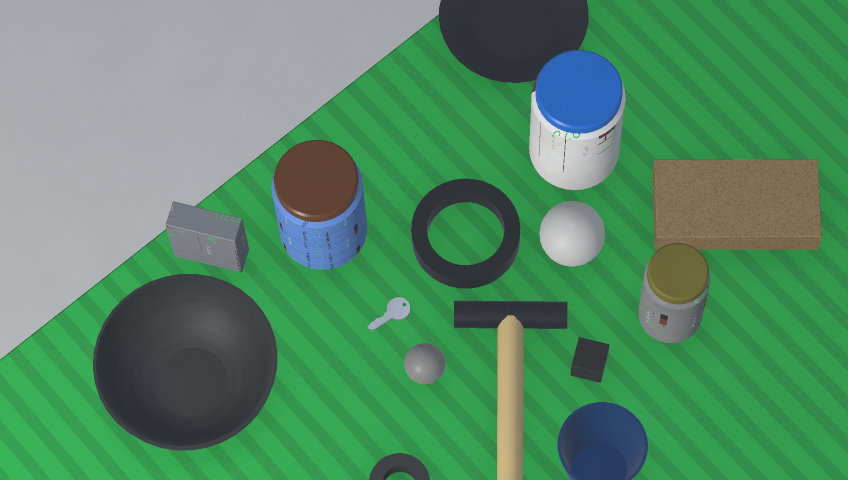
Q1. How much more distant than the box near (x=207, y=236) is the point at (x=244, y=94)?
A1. Roughly 87 centimetres.

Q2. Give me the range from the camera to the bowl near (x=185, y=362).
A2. Roughly 261 centimetres.

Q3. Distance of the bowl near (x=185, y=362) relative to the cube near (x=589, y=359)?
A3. Roughly 39 centimetres.

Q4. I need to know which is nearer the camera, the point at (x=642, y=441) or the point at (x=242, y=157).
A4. The point at (x=642, y=441).

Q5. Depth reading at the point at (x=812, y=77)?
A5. Roughly 271 centimetres.

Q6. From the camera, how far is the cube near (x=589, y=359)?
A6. Roughly 258 centimetres.

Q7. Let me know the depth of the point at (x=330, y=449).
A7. Roughly 258 centimetres.

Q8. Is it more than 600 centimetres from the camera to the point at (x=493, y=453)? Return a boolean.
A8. False

